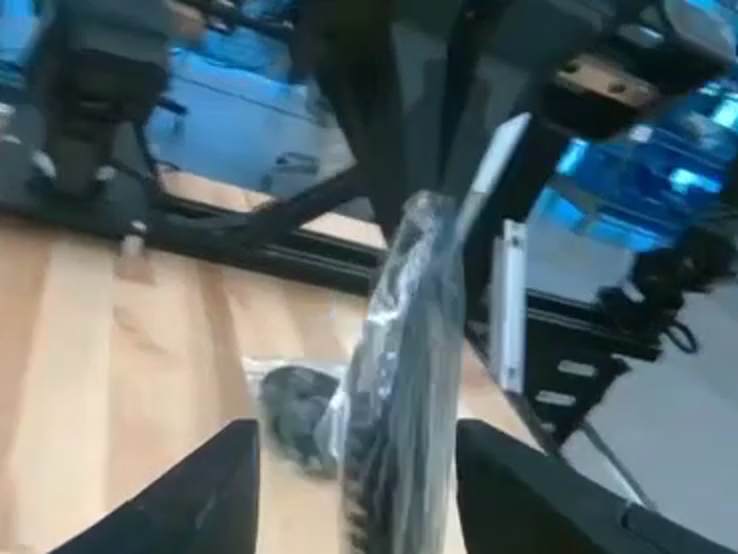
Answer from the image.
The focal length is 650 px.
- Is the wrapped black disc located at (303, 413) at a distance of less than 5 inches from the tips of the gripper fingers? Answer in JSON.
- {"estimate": false}
